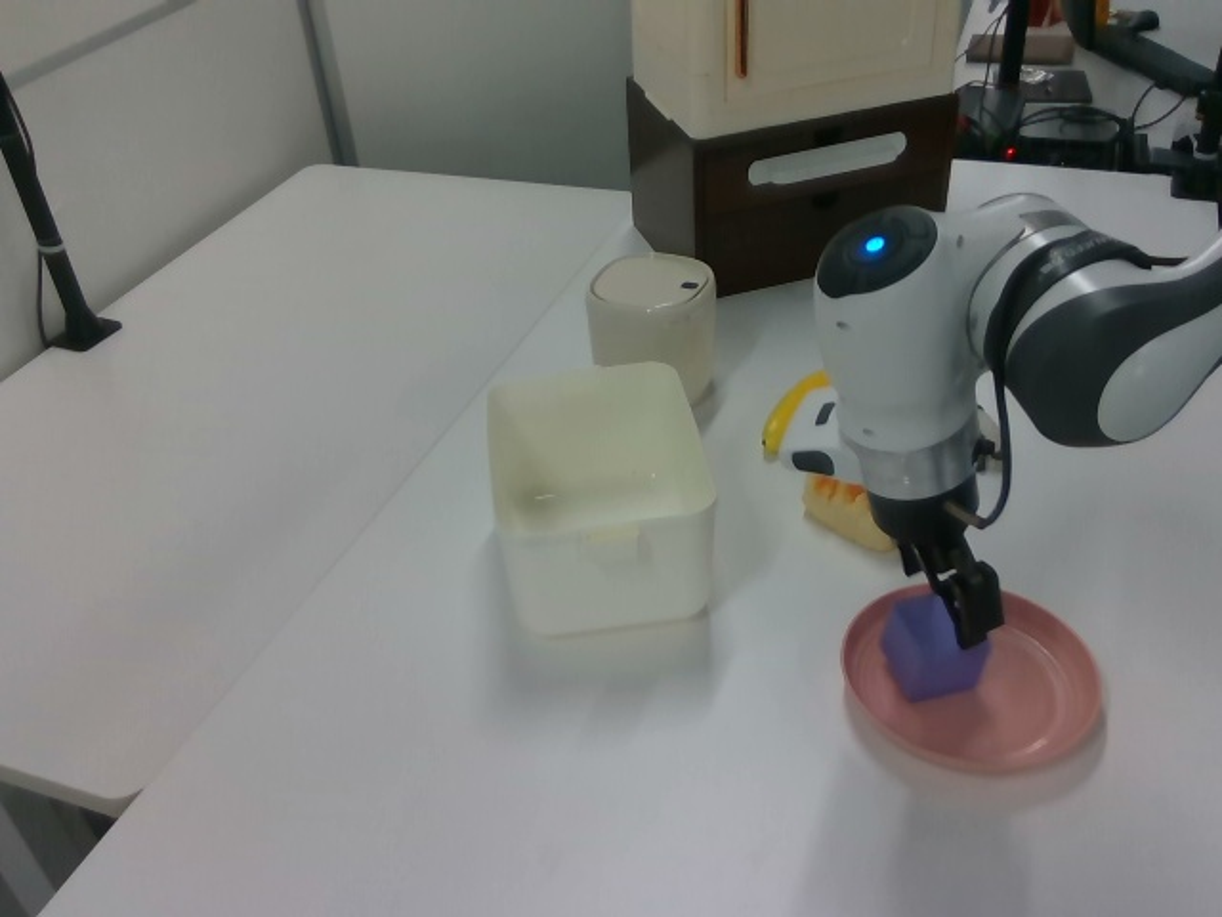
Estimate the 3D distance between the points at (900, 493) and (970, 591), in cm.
9.2
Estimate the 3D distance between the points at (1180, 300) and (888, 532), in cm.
25.8
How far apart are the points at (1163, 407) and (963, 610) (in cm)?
22.9
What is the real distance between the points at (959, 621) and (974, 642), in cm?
3.6
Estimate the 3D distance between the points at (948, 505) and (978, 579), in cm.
5.8
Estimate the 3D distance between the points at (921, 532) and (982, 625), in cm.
9.1
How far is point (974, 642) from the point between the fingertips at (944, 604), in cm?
5.0
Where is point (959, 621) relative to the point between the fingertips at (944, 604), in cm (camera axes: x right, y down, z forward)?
-0.8, 0.4, -6.8
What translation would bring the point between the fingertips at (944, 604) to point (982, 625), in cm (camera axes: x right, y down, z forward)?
0.3, 0.4, -8.3
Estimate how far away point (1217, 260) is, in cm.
60.9
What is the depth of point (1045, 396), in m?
0.631
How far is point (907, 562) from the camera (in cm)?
91.1
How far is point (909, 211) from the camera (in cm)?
66.1
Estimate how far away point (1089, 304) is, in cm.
61.5
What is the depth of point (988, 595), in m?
0.786
